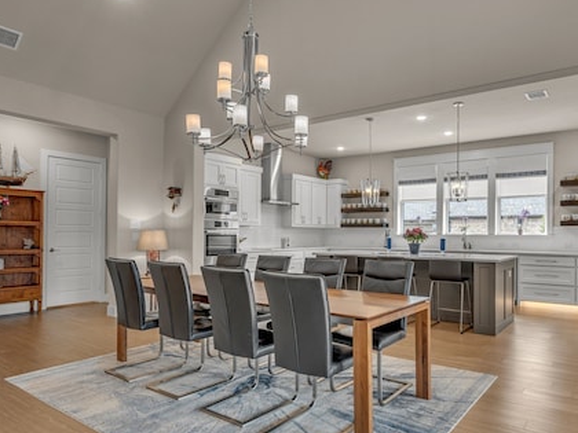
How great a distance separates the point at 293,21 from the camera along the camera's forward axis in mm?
5041

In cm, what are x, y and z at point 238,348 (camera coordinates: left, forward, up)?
(32, 286, -86)

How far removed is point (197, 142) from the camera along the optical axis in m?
3.72

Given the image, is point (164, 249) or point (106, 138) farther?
point (106, 138)

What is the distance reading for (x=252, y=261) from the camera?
718cm

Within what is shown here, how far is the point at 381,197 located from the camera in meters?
8.77

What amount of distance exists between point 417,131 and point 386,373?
14.7 ft

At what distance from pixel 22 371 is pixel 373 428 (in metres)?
2.93

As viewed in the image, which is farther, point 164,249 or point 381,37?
point 164,249

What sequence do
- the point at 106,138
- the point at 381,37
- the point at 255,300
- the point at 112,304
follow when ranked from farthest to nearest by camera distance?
the point at 106,138 → the point at 112,304 → the point at 381,37 → the point at 255,300

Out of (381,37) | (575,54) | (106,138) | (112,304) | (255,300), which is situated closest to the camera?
(255,300)

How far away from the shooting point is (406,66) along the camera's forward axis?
4588 mm

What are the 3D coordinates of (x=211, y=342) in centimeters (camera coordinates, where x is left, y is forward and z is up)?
(80, 463, -133)

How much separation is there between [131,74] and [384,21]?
130 inches

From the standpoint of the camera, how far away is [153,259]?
20.4ft

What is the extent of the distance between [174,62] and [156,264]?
3.54 metres

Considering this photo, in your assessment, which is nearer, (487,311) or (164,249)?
(487,311)

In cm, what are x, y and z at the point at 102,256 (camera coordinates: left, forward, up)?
(294, 726, -65)

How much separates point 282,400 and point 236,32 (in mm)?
4438

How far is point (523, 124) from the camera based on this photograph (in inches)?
253

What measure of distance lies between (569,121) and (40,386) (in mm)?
7128

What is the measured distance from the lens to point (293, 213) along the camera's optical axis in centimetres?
841

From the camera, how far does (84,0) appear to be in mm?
4885
